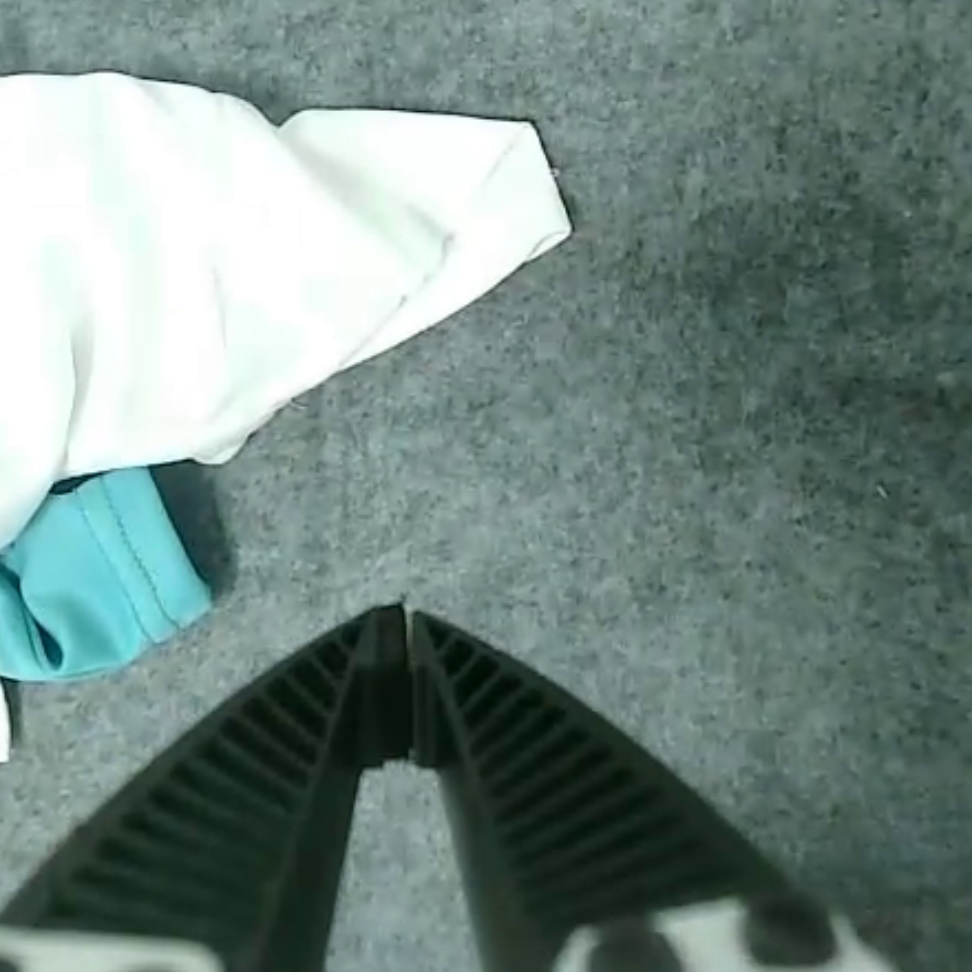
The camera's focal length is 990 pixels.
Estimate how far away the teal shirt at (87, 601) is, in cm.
23.9
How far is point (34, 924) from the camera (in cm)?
7.7
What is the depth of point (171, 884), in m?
0.081
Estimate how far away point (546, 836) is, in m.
0.086
